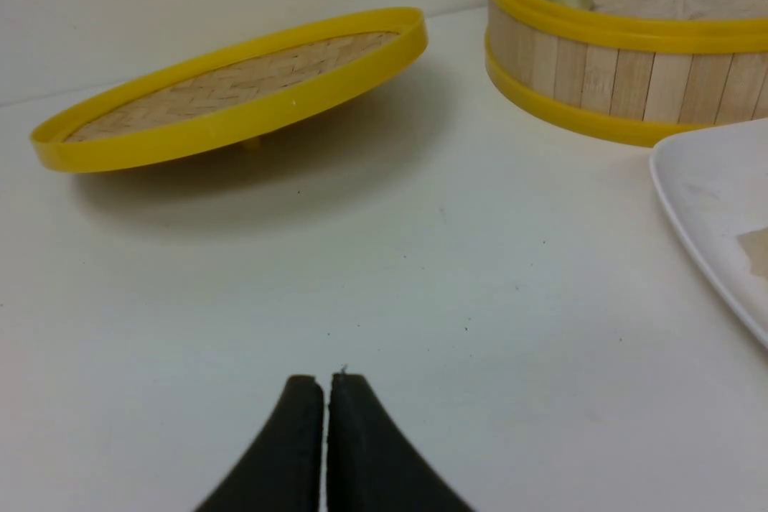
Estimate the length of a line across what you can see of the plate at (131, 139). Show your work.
Real span ~ 22.3 cm
Opposite edges: (39, 160), (425, 31)
Span in the image = sqrt((425 - 39)**2 + (160 - 31)**2) = 407 px
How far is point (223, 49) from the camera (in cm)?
52.2
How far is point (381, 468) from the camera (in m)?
0.08
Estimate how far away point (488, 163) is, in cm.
39.1
